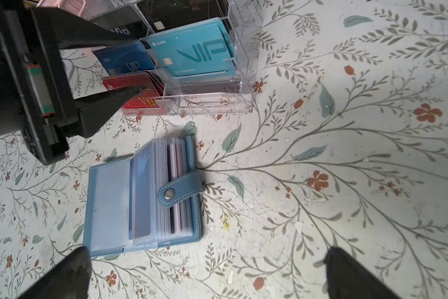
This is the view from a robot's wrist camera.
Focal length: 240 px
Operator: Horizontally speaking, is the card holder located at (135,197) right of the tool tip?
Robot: no
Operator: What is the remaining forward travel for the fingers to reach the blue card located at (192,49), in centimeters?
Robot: 18.3 centimeters ahead.
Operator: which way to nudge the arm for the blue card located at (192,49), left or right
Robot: I'm going with left.
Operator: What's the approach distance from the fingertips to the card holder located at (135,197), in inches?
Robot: 5.6 inches forward.
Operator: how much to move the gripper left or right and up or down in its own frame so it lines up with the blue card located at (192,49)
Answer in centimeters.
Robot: It's 1.4 centimeters left and 4.3 centimeters up.
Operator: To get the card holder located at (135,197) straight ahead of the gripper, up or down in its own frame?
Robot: The gripper should go down.
